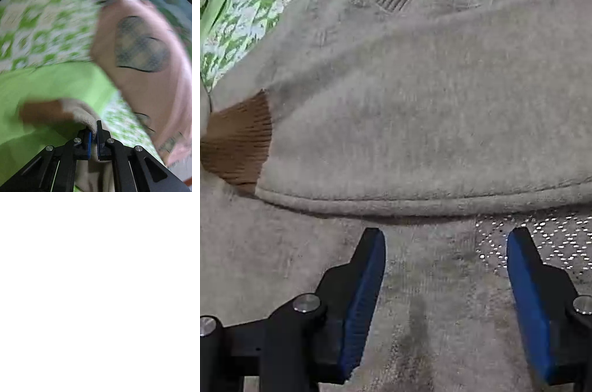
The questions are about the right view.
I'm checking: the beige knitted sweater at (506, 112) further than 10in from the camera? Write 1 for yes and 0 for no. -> 0
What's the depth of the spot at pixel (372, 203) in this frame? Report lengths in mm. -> 184mm from the camera.
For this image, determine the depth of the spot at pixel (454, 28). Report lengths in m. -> Estimated at 0.188m.
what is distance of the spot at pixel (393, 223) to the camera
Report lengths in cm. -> Its depth is about 17.9cm.
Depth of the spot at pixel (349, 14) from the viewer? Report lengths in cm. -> It's 25.4cm away.
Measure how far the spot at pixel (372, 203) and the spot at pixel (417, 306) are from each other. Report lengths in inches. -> 2.2in or so.
